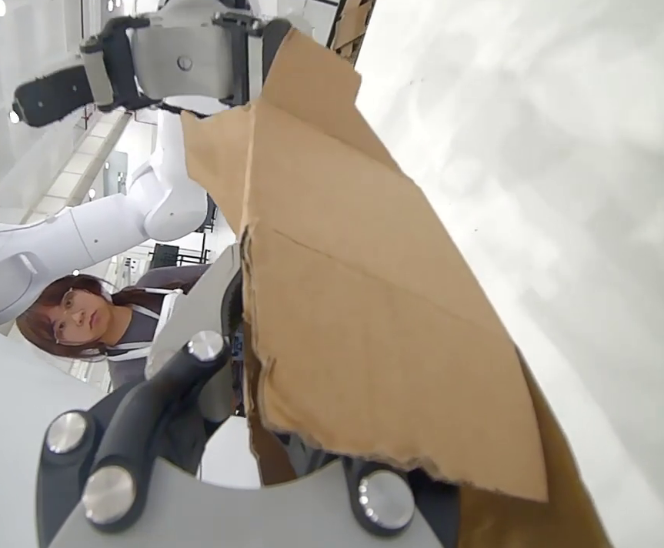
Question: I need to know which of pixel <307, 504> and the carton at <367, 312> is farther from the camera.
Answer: carton at <367, 312>

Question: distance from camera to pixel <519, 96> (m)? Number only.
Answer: 0.294

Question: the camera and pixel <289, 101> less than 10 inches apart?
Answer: Yes.

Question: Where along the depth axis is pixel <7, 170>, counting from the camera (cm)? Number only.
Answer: 426.0

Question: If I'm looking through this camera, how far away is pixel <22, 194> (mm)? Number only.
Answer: 4475

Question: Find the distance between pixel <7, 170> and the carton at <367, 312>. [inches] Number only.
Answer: 250.1

